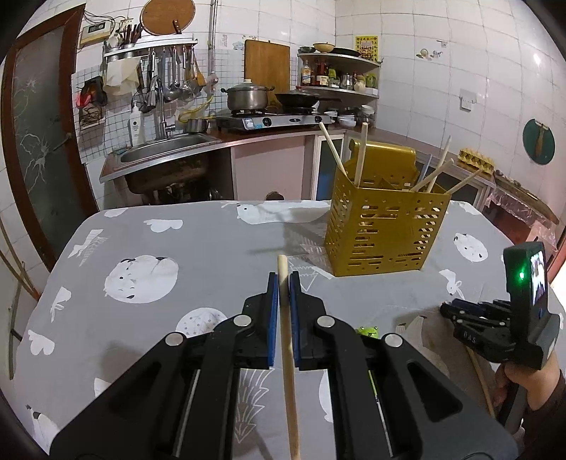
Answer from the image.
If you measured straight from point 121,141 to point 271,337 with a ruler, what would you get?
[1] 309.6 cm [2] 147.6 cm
2
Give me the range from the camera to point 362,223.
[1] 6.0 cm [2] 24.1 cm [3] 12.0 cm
2
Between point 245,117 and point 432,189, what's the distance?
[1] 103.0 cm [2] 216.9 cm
1
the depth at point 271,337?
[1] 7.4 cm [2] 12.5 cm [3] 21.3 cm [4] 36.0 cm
1
